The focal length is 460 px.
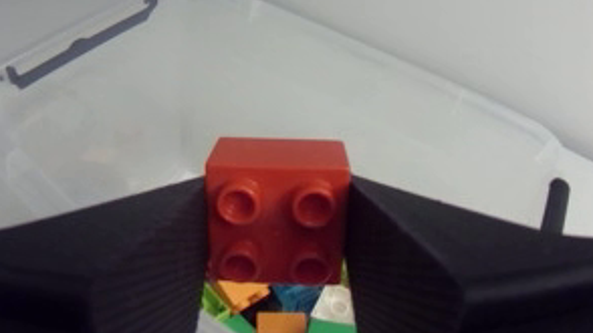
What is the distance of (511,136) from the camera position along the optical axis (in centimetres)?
23.5

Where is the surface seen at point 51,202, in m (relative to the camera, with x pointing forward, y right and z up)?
(0.169, -0.098, -0.019)

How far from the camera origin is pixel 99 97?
0.285 meters

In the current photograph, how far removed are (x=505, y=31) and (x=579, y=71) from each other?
0.102 meters

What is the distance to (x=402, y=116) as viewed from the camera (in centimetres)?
26.5

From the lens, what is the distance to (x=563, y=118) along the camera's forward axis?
0.489m

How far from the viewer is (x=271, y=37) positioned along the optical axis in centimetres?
28.4

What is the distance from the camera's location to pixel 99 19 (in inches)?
10.17

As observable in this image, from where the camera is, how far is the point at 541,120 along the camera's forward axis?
50.6 centimetres

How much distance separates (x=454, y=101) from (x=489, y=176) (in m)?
0.050

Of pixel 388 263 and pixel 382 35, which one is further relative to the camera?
pixel 382 35

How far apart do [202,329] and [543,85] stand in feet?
1.590

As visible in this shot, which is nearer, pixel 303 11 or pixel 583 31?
pixel 583 31

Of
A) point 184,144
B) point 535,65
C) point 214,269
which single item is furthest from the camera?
point 535,65

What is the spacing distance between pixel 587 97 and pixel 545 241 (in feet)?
1.669

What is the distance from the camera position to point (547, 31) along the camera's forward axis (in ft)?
1.434

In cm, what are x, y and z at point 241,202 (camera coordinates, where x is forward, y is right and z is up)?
(9.7, -1.2, -0.8)

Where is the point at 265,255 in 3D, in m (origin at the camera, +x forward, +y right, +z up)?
(0.102, -0.007, -0.020)

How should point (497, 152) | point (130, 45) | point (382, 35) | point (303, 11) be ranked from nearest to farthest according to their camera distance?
point (497, 152) < point (130, 45) < point (382, 35) < point (303, 11)

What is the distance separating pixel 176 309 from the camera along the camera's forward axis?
0.075 m

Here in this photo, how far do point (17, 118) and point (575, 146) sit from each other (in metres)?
0.575

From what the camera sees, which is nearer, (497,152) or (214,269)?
(214,269)

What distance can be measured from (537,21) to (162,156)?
409mm
